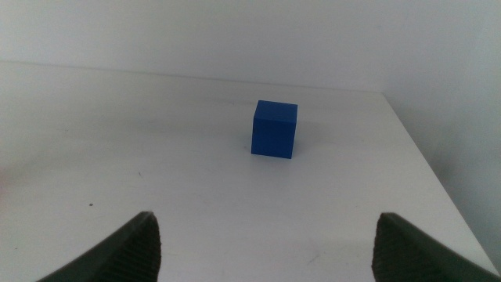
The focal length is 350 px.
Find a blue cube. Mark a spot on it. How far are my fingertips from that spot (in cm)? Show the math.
Where the fingertips would meet: at (270, 234), depth ≈ 11.9 cm
Blue cube: at (275, 114), depth ≈ 43.0 cm
Ahead = object depth − fingertip depth = 43.0 − 11.9 = 31.1 cm
Right of the fingertips ≈ 2.4 cm
Down from the fingertips ≈ -6.3 cm
Total distance = √(ahead² + right² + down²) = √(31.1² + 2.4² + (-6.3)²) = 31.8 cm
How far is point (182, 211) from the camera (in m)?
0.34
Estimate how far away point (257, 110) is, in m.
0.44
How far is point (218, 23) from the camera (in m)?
0.61
